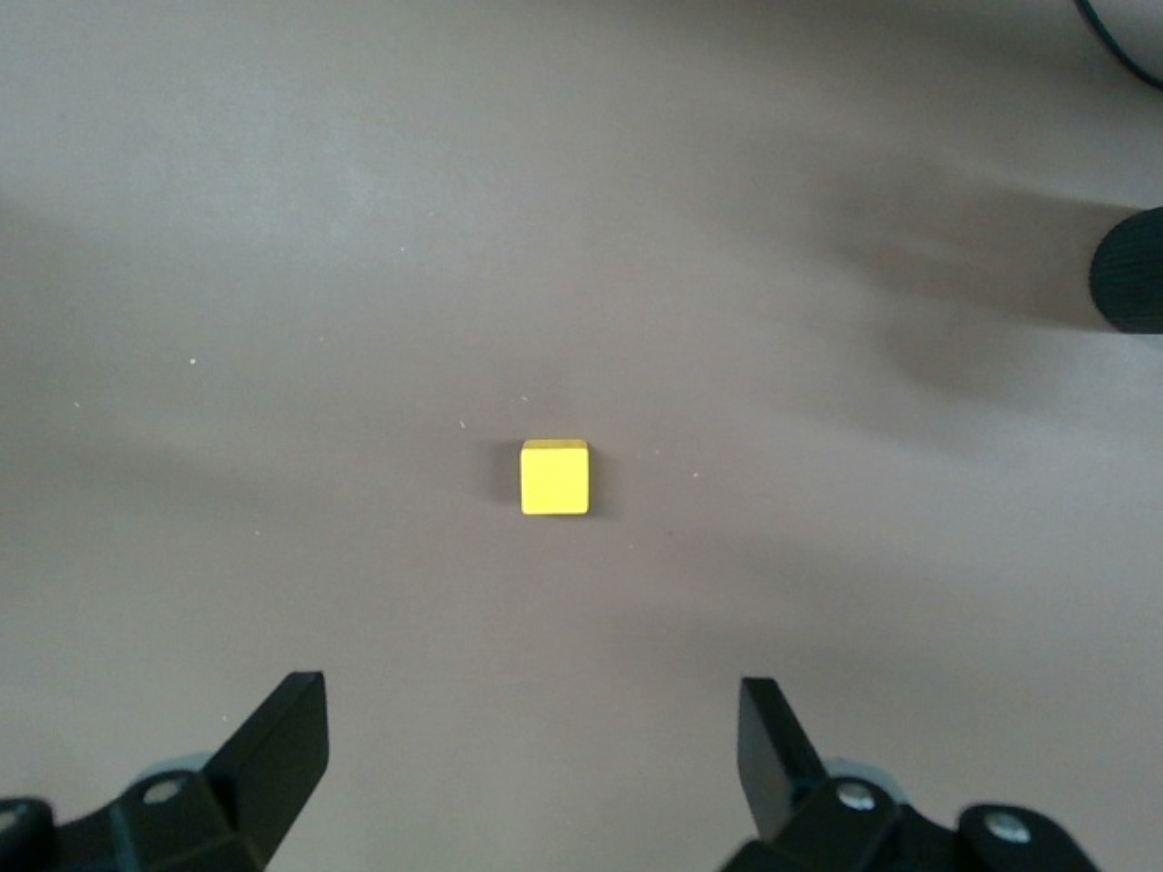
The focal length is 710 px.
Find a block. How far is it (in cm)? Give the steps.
Position in the image: (556, 476)
Edge pixels: (555, 440), (555, 515)
Size in the image = 515 − 440 = 75 px
Actual size ≈ 5.5 cm
Depth = focal length × actual size / size in the image = 710 × 5.5 / 75 = 52.1 cm
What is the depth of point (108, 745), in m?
0.607
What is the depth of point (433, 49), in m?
0.523
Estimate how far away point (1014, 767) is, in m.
0.611
